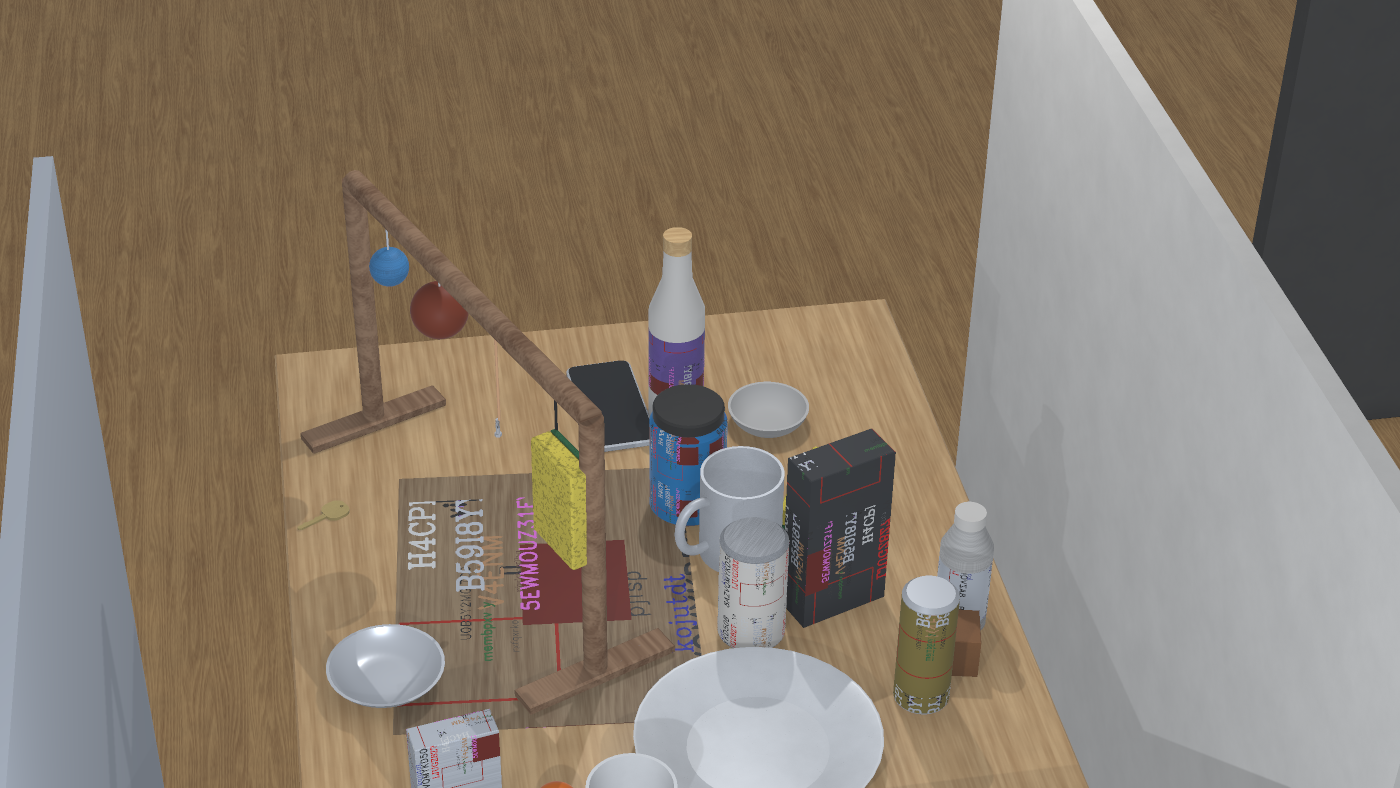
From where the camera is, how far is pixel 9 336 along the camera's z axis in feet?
13.897

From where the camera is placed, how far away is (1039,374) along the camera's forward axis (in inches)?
101.23

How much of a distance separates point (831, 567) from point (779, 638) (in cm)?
8.5

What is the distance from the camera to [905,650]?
2189 millimetres

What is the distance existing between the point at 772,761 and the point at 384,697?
0.371 meters

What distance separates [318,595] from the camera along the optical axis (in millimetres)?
2351

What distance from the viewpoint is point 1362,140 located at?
12.227ft

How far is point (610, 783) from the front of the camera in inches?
81.68

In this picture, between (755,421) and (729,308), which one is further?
(729,308)

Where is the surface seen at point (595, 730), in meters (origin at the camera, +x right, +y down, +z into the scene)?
(-0.097, 0.313, 2.208)

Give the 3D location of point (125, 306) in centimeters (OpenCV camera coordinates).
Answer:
(-104.4, -15.9, 431.4)

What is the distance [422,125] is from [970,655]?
2825 millimetres

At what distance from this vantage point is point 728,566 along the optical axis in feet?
7.339

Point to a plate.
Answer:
(760,722)

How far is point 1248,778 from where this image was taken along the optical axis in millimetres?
2067

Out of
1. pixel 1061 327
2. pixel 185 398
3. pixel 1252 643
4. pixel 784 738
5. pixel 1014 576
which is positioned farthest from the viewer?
pixel 185 398

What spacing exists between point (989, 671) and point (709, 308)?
6.940 ft

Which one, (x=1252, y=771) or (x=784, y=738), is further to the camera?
(x=784, y=738)

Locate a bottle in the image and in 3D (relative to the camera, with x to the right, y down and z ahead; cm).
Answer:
[676, 320], at (-2.5, -7.7, 248.7)
